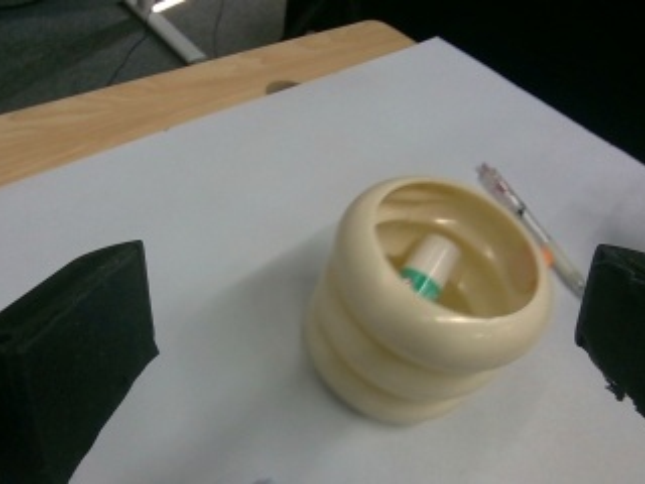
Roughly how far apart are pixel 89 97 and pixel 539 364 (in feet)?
1.362

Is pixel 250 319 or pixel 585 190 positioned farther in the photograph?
pixel 585 190

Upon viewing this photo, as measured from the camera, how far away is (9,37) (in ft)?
4.722

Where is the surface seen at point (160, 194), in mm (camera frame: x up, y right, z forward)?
(33, -113, 305)

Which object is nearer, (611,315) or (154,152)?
(611,315)

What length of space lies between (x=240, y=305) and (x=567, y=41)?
706 millimetres

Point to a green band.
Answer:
[424, 283]

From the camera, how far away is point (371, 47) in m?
0.563

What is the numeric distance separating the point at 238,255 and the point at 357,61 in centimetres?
34.9

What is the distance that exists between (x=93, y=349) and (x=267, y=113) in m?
0.346

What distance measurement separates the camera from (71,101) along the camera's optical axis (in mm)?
375

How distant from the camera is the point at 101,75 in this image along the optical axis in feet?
4.651

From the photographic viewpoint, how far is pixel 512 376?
27.5 cm

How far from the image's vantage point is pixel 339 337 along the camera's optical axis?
0.212 metres

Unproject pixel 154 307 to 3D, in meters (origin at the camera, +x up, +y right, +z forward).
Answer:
(-0.038, -0.097, 0.251)

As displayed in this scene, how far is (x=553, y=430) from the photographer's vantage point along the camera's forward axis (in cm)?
25.7

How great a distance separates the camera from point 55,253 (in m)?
0.259

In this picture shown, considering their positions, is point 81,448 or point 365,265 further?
point 365,265
